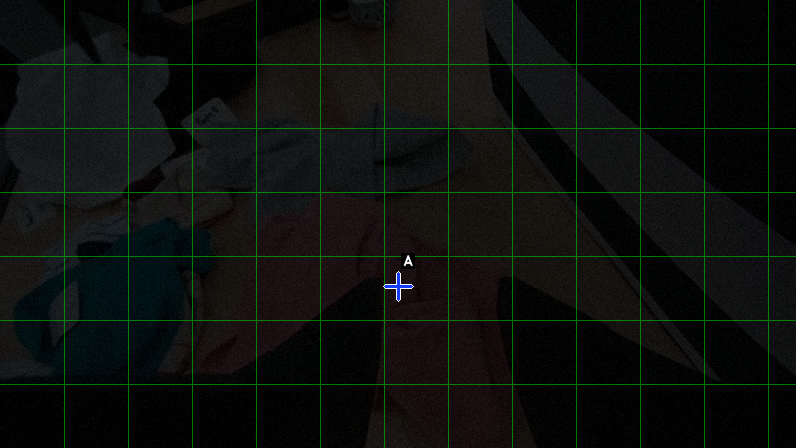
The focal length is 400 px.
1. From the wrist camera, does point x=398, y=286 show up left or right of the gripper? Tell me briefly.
Confirmed: left.
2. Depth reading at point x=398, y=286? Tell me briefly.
Around 26.5 cm.
